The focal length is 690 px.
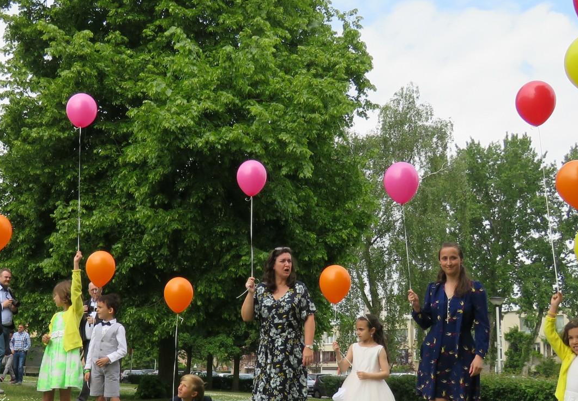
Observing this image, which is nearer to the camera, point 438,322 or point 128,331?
point 438,322

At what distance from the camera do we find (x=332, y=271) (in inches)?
396

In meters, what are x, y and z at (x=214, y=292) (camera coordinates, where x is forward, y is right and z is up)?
(14.92, -1.62, -2.00)

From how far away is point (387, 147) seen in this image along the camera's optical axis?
37.7 meters

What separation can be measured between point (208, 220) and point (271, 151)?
7.18ft

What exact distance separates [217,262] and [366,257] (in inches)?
851

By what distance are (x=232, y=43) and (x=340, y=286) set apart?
8805mm

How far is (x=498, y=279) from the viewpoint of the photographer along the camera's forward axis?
53.1m

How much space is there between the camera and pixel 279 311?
809cm

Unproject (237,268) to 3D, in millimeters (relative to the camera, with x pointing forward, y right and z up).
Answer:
(15033, -1133, -1477)

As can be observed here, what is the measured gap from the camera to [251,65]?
14833mm

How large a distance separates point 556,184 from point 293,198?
783cm

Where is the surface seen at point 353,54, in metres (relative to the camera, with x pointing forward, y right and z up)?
(19.68, 1.76, 4.07)

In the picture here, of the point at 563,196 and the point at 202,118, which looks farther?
the point at 202,118

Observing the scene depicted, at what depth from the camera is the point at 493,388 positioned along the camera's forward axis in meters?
26.6

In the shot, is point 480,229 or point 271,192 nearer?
point 271,192

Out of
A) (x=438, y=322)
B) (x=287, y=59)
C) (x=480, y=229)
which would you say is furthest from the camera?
(x=480, y=229)

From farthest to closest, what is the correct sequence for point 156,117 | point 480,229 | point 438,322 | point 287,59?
point 480,229 > point 287,59 > point 156,117 > point 438,322

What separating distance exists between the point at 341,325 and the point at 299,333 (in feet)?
44.9

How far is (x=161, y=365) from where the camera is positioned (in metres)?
18.8

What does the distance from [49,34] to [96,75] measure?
165 centimetres

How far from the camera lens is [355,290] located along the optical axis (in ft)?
119

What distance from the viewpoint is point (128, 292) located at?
52.7 ft
